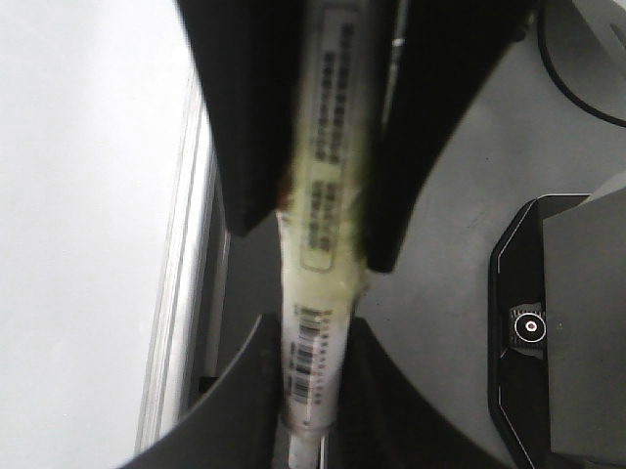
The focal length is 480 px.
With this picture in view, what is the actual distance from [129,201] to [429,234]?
34.85 inches

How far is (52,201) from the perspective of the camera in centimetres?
26.8

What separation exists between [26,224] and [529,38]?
119.7 centimetres

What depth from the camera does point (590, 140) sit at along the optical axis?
1062 mm

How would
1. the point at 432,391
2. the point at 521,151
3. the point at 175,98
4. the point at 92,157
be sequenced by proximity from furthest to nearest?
the point at 521,151 > the point at 432,391 > the point at 175,98 > the point at 92,157

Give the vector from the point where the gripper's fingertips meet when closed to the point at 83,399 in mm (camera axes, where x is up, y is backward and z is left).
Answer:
(-62, -134, 118)

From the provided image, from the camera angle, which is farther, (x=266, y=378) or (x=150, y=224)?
(x=150, y=224)

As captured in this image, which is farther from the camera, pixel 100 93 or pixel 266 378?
pixel 100 93

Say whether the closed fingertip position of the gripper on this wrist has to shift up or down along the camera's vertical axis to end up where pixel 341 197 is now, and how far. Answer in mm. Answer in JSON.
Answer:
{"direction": "up", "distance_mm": 36}

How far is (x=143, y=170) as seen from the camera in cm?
29.1

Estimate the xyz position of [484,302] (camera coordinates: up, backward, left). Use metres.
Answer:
(-0.182, -1.009, -0.356)

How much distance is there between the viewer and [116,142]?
29.0cm

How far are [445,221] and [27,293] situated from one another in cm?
94.4

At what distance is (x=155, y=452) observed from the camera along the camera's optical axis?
0.06 m

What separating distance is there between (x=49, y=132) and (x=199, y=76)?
24.3 centimetres

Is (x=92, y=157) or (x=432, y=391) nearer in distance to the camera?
(x=92, y=157)

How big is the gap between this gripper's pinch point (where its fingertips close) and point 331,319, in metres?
0.03

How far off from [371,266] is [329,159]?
0.02 m

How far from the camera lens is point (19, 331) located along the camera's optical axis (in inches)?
9.71

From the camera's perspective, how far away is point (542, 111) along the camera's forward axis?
1.10 meters

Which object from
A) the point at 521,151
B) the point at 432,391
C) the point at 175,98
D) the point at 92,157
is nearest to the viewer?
the point at 92,157

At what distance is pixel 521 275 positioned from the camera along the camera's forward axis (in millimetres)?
877

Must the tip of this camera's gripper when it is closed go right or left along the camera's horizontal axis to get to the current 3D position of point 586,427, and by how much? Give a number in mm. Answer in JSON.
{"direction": "right", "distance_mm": 376}

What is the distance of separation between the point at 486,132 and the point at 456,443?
1.14 meters

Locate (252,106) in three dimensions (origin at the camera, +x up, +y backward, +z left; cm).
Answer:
(1.6, -7.3, 0.9)

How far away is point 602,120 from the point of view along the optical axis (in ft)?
3.45

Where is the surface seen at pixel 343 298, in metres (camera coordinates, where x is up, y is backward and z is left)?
(-0.015, -0.088, -0.005)
